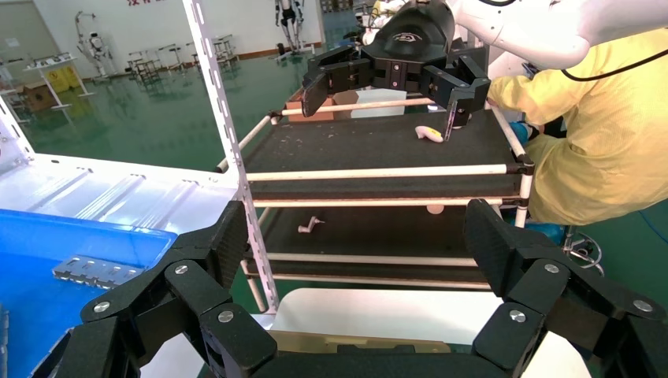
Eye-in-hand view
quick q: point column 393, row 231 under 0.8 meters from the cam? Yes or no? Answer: No.
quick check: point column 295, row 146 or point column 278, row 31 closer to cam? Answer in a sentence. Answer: Measured from the camera, the closer of point column 295, row 146 and point column 278, row 31 is point column 295, row 146.
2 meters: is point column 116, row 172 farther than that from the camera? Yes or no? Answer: No.
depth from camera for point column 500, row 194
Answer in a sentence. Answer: Point column 500, row 194 sits 1.05 meters from the camera.
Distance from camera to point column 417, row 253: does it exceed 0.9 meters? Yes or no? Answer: Yes.
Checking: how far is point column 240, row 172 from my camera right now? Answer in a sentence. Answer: The distance from the camera to point column 240, row 172 is 0.65 meters.
